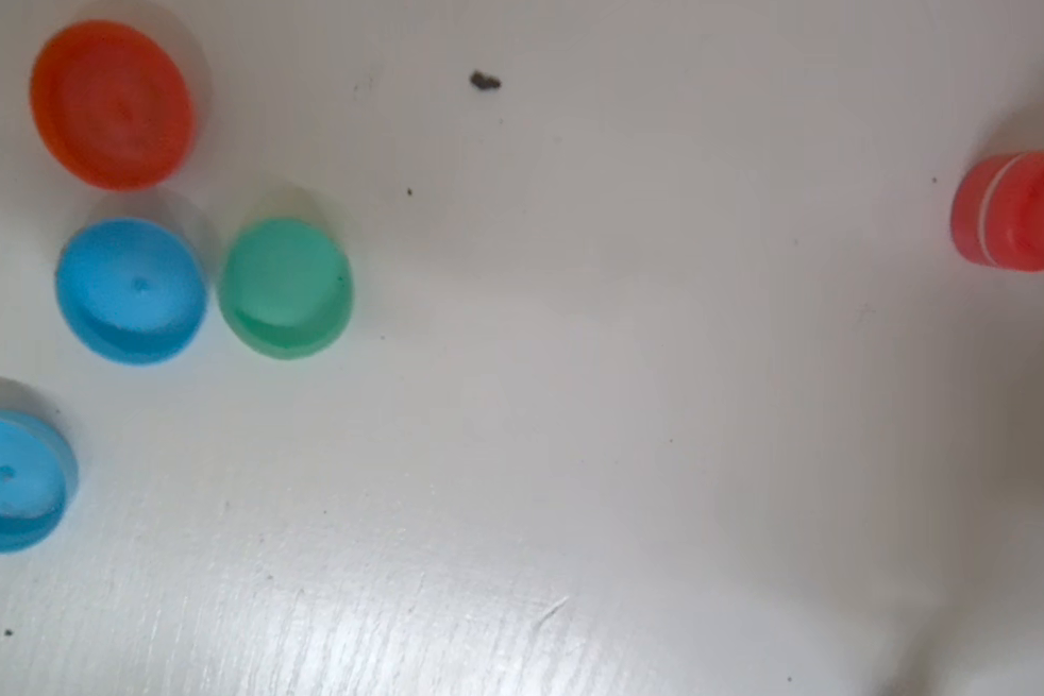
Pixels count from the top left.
From the camera's view, to catch the green cap located at column 287, row 287 before it topples sideways into the orange-red cap located at column 112, row 106, put the support on its right or left side? -> left
If the image were rotated 90 degrees counterclockwise, would the orange-red cap located at column 112, row 106 be above or below the green cap located at column 287, row 287? -> below
